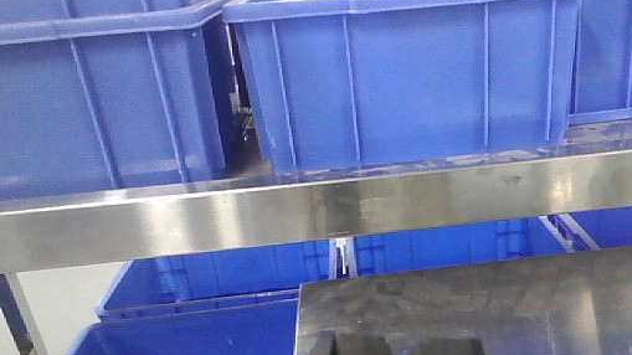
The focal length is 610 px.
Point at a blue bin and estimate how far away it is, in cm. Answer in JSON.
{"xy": [365, 77], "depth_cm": 60.0}
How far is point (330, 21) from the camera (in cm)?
57.4
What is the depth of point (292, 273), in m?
1.433
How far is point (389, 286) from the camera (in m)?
0.597
